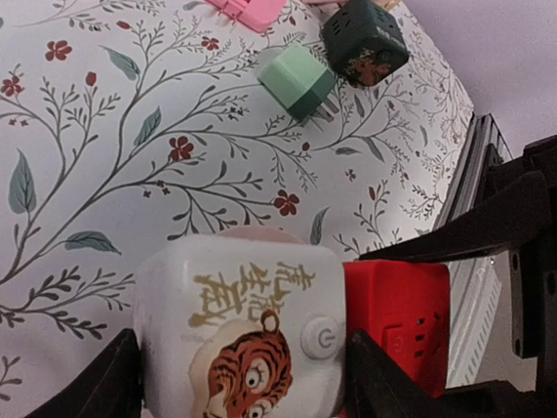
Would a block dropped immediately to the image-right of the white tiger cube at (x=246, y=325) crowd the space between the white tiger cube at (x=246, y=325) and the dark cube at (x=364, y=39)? Yes
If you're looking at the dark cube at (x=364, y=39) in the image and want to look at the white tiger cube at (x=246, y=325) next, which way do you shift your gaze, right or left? Left
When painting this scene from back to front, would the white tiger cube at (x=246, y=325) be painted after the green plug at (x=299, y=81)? Yes
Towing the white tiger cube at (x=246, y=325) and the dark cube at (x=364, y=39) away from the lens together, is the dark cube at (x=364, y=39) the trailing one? No
